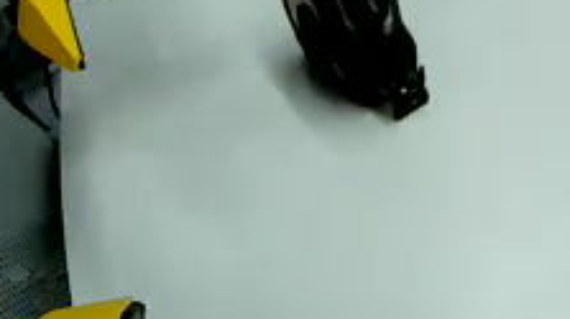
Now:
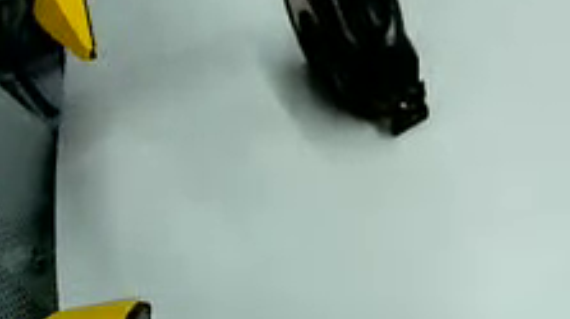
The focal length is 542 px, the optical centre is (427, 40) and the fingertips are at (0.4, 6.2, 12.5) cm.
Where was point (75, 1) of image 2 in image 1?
[60, 14]
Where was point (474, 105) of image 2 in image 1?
[471, 90]
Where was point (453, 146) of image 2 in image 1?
[454, 129]
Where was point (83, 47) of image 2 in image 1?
[71, 59]
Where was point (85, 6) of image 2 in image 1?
[71, 18]
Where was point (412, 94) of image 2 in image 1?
[411, 79]
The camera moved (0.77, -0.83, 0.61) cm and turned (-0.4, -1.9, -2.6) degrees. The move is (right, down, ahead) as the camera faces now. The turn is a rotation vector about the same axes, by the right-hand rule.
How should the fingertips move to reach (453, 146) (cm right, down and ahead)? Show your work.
In image 1: (454, 129)
Lens distortion: small
Without the rotation = (454, 129) rotated by (0.4, 1.9, 2.6) degrees = (468, 127)
Parallax in y = 127 - 146 = -19 px
Pixels from centre = 127 - 40 = 87 px
Depth = (focal length * move down - pixels from centre * move ahead) / parallax = (542 * (-0.83) - 87 * 0.61) / (-19) = (-449.86 - 53.07) / (-19) = -502.93 / (-19) = 26.5 cm
Right of the camera = (x - centre x) * depth / focal length = (453 - 427) * 26.5 / 542 = 1.3 cm
Down from the camera = (y - centre y) * depth / focal length = (146 - 40) * 26.5 / 542 = 5.2 cm
From the fingertips = (right, down, depth) - fingertips = (1.3, 5.2, 26.5) - (0.4, 6.2, 12.5) = (0.9, -1.0, 14.0) cm
Between the fingers? no
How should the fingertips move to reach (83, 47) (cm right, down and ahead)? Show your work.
In image 1: (71, 59)
Lens distortion: too large to triangulate
Depth by eye ≈ 21.6 cm
Right of the camera ≈ -16.1 cm
Down from the camera ≈ 0.3 cm
From the fingertips = (right, down, depth) - fingertips = (-16.1, 0.3, 21.6) - (0.4, 6.2, 12.5) = (-16.5, -5.9, 9.1) cm
Between the fingers? no
